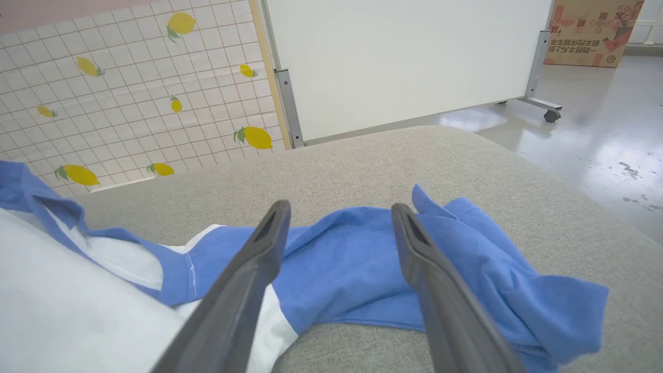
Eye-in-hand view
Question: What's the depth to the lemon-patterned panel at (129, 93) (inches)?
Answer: 27.9 inches

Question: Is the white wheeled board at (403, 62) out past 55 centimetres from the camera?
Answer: Yes

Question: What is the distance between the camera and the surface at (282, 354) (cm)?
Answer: 14.8 centimetres

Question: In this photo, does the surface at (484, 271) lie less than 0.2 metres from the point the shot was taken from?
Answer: Yes

